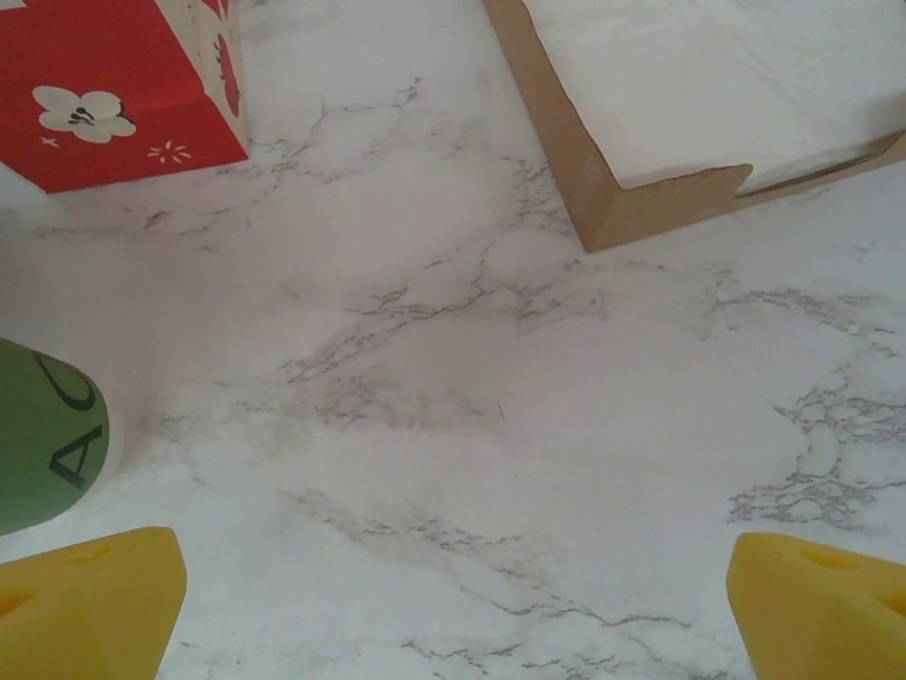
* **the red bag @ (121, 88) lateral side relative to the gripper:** Left
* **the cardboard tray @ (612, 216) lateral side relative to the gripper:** Right
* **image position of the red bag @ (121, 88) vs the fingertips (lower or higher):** Higher
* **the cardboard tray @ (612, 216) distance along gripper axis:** 176 mm
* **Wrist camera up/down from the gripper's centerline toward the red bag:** Up
